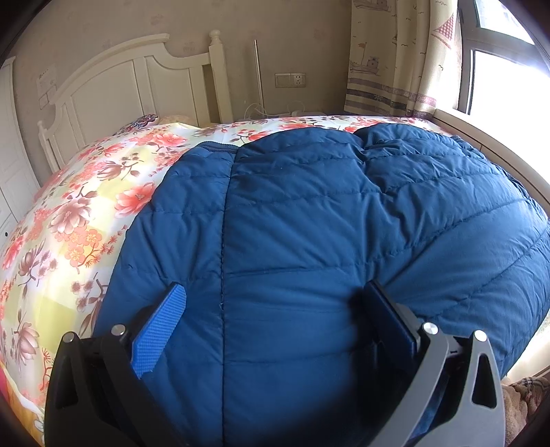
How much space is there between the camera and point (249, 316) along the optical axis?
0.339 ft

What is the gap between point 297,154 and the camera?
0.183m

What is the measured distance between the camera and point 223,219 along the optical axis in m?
0.144

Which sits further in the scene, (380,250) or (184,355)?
(380,250)

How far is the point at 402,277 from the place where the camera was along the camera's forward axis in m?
0.109

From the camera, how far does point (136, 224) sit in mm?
141

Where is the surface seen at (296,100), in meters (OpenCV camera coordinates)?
(0.132, -0.719, 1.058)

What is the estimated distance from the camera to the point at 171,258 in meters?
0.128

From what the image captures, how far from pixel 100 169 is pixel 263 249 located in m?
0.332

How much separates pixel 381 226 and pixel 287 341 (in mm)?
90

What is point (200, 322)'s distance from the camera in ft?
0.340

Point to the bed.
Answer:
[86, 213]

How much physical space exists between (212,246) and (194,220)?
0.028 m

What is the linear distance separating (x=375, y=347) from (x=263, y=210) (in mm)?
109

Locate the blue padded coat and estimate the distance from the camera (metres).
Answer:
(309, 248), 0.124 metres

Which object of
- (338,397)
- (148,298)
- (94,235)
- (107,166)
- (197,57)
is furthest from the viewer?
(197,57)

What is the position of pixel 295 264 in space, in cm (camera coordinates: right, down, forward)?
(1.2, 2.2, 11.9)

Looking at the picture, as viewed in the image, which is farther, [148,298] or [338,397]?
[148,298]

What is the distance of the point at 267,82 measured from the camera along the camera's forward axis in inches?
38.18
